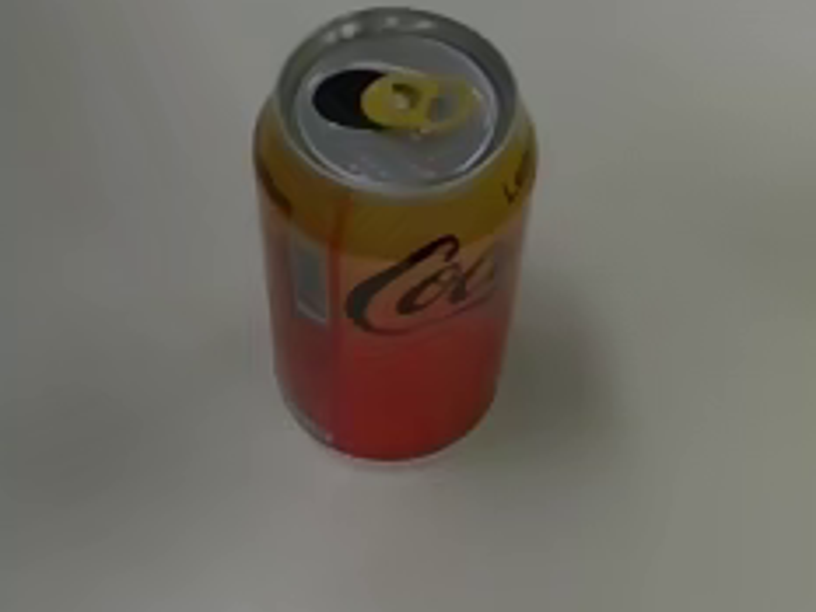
[request] Test: the can at column 393, row 236 width greater than 10 cm? Write 1 for yes and 0 for no.
[reply] 0
